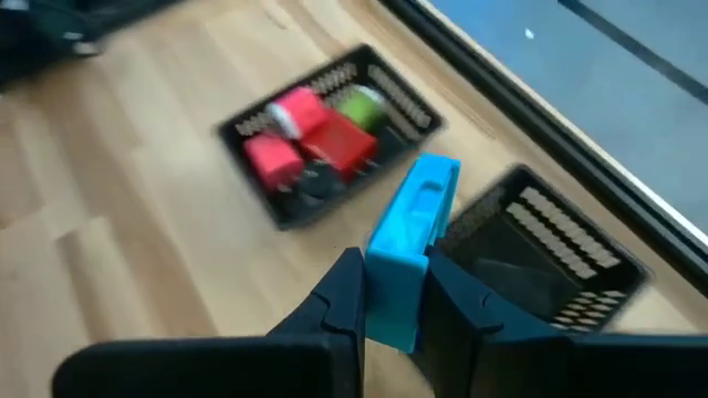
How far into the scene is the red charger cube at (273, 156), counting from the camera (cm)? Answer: 29.9 cm.
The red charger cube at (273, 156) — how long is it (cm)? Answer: 5.1 cm.
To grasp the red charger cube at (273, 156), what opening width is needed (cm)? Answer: 3.6 cm.
